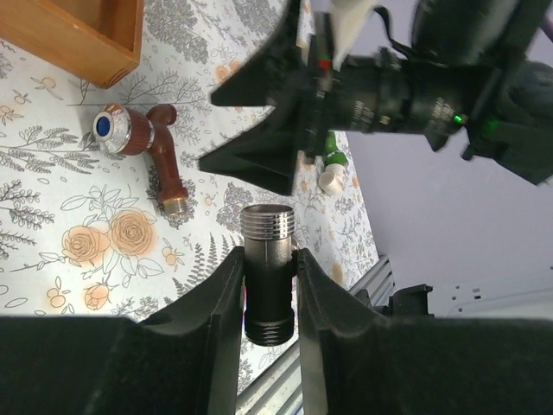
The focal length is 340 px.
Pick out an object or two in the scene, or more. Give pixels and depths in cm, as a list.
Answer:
- black threaded fitting (269, 269): 12.0 cm
- bright green faucet (333, 150): 63.0 cm

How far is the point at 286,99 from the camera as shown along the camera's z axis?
0.654ft

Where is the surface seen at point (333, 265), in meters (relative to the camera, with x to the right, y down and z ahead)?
(0.093, 0.091, 0.570)

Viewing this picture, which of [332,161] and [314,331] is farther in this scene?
[332,161]

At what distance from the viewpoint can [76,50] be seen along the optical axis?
0.786ft

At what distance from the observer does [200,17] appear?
1.359 feet

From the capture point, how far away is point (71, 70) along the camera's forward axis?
25.8 centimetres

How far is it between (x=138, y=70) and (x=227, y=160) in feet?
0.483

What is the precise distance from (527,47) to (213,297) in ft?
0.804

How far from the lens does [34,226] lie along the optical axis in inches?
8.57

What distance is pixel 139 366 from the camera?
0.041m

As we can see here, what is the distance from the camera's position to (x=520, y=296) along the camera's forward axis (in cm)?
38.6

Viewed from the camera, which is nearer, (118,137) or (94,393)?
(94,393)

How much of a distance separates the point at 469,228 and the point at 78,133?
2.494ft

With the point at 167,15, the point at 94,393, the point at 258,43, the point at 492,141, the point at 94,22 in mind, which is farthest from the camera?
the point at 258,43

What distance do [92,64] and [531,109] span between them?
0.315 metres

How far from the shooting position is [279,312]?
0.123m

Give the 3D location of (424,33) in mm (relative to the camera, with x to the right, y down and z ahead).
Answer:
(94, -115, 214)
